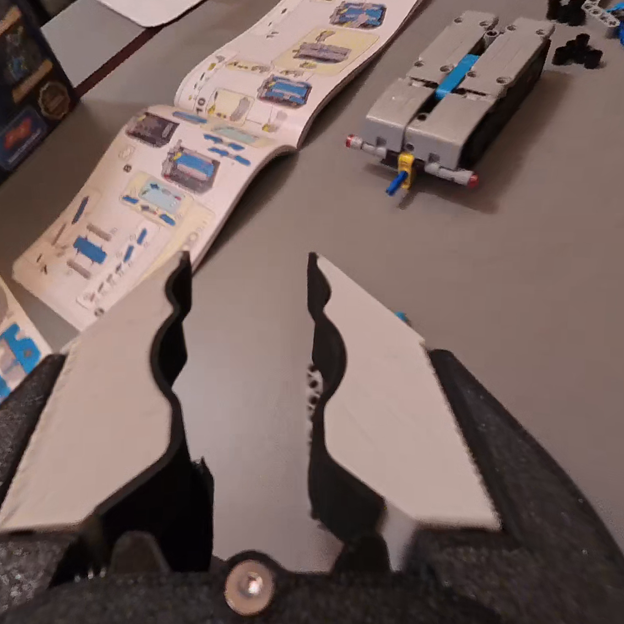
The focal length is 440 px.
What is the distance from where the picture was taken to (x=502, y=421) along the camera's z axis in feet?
0.274

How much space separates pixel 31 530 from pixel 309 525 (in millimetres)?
154

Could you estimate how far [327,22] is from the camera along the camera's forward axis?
36.3cm

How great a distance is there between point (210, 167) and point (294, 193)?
2.29 inches

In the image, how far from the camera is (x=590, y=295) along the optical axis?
22.6cm

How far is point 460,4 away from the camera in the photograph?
35.0 centimetres

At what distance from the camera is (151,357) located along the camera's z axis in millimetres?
88

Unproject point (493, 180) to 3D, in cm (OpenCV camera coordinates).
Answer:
(9.9, -7.5, 26.5)

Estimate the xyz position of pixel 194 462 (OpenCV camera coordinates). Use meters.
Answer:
(-0.059, 0.073, 0.212)

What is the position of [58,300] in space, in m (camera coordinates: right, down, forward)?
(-0.169, -0.007, 0.271)

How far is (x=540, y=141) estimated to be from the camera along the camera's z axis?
0.274 meters

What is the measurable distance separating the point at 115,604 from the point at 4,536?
21mm

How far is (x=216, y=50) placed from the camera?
1.249 ft

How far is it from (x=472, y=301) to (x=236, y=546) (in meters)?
0.160

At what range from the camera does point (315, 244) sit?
264 mm

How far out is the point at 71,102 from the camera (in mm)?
372
